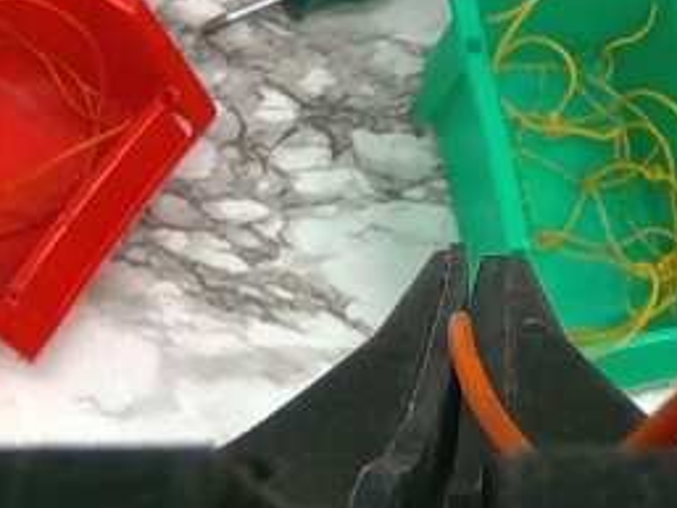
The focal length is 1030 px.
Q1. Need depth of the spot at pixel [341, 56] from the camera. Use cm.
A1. 48.2 cm.

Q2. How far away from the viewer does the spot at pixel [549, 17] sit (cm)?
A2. 44.0 cm.

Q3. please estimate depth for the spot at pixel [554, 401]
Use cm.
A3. 8.9 cm.

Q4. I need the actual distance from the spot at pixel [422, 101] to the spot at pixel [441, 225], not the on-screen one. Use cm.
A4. 5.7 cm.

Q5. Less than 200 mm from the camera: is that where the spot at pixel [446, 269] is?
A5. Yep.

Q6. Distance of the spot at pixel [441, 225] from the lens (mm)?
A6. 472 mm.

